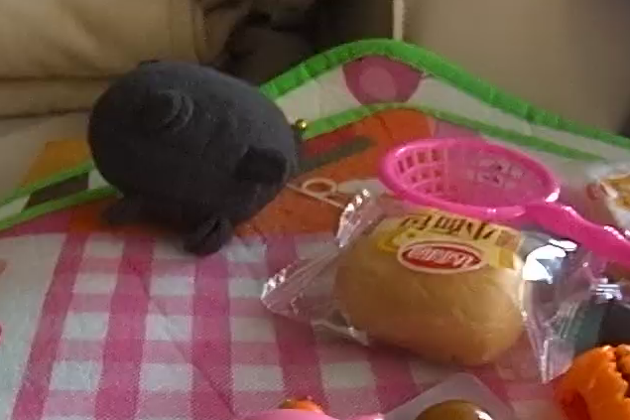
For a robot that picked up the black plush, which way would it carry it to reach the wrapped bun, left or right in the frame?
Answer: Right
Is the black plush over 4 centimeters wide?
Answer: Yes
Which direction in the image, down or up, should the black plush be moved toward the wrapped bun?
Answer: Down
